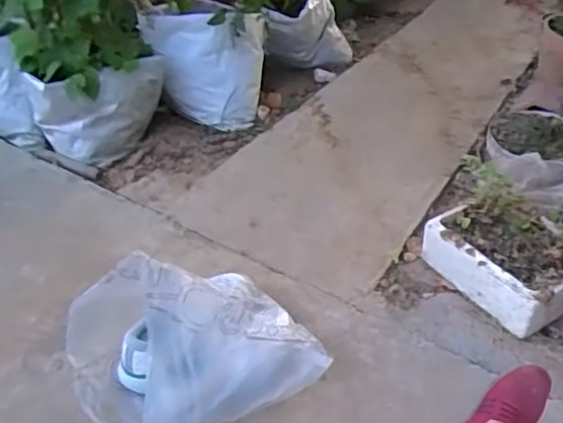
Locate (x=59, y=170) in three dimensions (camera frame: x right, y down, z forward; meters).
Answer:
(-0.565, -0.105, 1.555)

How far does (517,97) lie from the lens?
185.9 cm

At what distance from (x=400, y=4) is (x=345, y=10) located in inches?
11.47

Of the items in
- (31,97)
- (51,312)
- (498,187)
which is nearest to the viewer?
(51,312)

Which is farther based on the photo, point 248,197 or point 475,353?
point 248,197

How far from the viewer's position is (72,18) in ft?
4.822

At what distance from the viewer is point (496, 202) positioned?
51.05 inches

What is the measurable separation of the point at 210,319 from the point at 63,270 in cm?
51.6

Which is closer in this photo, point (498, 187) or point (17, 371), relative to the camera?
point (17, 371)

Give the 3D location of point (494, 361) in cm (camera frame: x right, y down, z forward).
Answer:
(40.7, 28.7, 110.5)

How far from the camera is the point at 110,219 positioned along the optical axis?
140.8 cm

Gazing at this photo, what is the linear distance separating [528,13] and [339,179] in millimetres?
1543

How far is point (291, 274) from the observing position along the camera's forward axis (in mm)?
1284

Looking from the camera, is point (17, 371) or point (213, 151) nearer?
point (17, 371)

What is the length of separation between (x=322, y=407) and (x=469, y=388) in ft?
0.879

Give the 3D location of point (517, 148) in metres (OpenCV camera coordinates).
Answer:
(0.652, -0.173, 1.571)

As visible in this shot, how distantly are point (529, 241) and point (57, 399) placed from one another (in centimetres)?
94.7

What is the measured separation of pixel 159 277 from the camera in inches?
34.53

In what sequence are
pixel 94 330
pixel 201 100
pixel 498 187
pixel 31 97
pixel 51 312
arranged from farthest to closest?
pixel 201 100, pixel 31 97, pixel 498 187, pixel 51 312, pixel 94 330

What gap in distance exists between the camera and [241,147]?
1.675 m

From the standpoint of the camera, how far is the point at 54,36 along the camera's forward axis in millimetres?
1484

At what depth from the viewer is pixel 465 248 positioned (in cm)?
120.7

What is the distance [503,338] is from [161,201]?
33.45 inches
